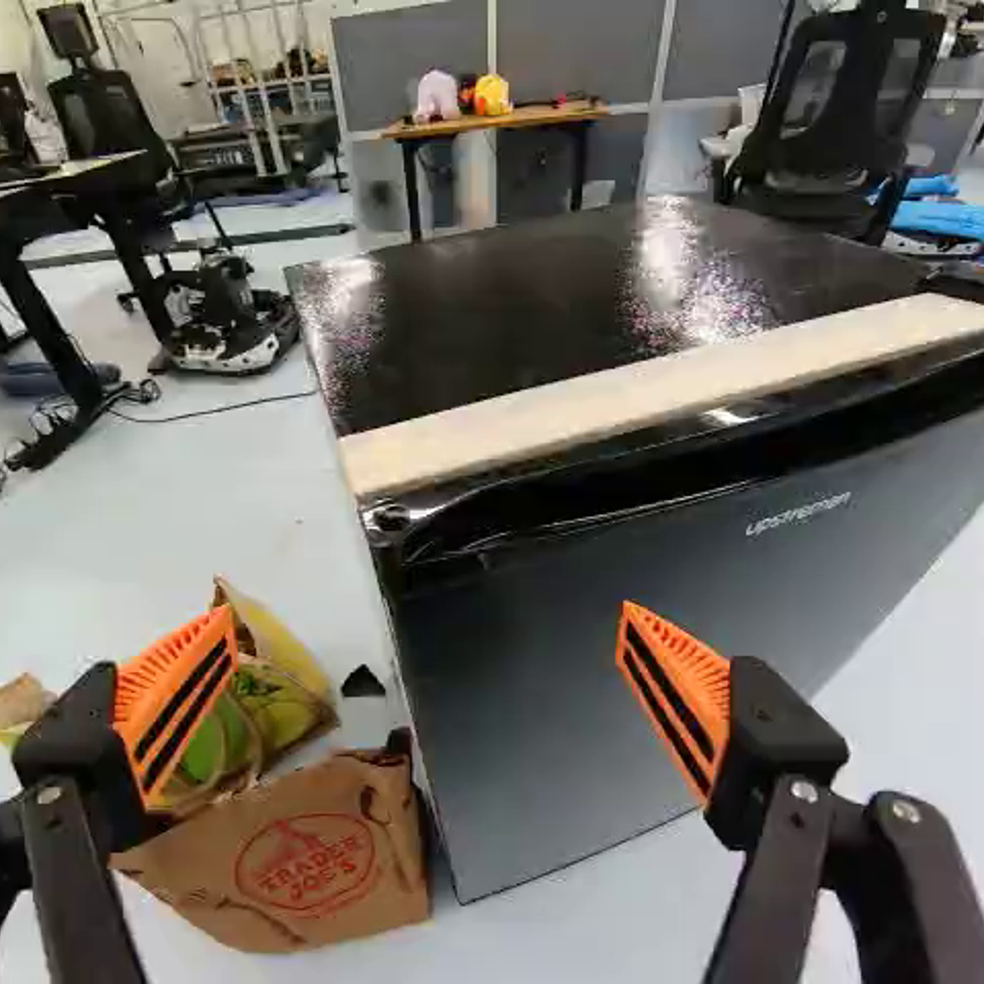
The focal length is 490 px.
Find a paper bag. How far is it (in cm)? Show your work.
Pixel: (304, 862)
Edge pixels: (155, 894), (419, 828)
Apparent size = sqrt((419 - 155)^2 + (894 - 828)^2) = 272 px
Real size: about 32.8 cm
Distance = focal length * real size / apparent size = 490 * 32.8 / 272 = 59.1 cm
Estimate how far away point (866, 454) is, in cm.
24.7
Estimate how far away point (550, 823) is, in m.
0.537
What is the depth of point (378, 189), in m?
2.837
